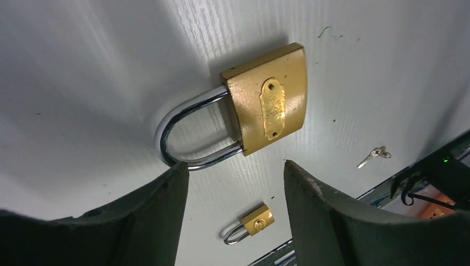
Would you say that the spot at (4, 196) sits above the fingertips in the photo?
No.

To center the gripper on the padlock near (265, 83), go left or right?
Right.

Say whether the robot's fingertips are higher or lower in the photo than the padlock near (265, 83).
Lower.

